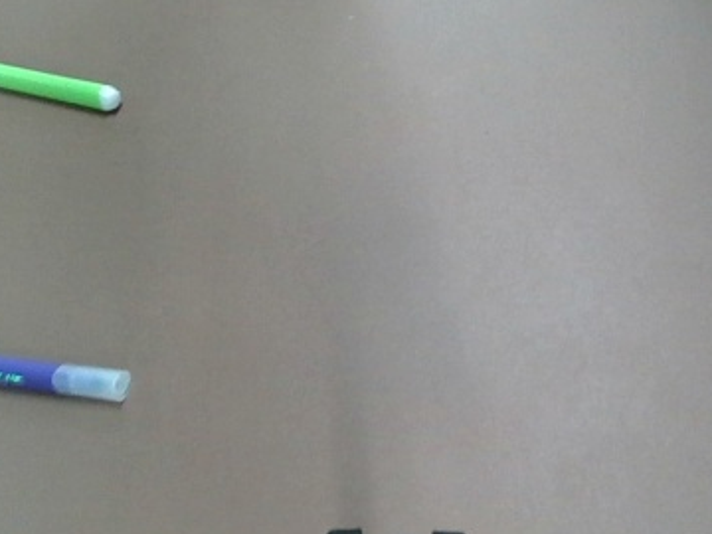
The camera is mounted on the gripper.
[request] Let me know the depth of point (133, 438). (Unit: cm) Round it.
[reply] That's 40 cm.
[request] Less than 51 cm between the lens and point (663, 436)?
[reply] Yep
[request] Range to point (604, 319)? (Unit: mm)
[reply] It's about 373 mm away.
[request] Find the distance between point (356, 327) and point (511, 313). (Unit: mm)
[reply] 80 mm or so.
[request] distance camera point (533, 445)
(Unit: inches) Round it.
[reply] It's roughly 14 in from the lens.
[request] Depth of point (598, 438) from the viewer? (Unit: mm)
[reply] Point (598, 438) sits about 345 mm away.
